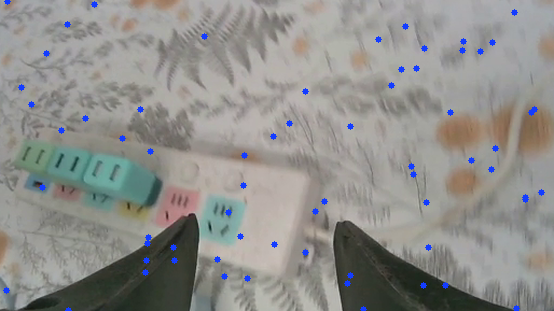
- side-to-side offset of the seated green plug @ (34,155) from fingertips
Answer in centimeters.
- left 19.8 cm
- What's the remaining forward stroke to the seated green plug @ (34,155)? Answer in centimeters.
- 15.9 cm
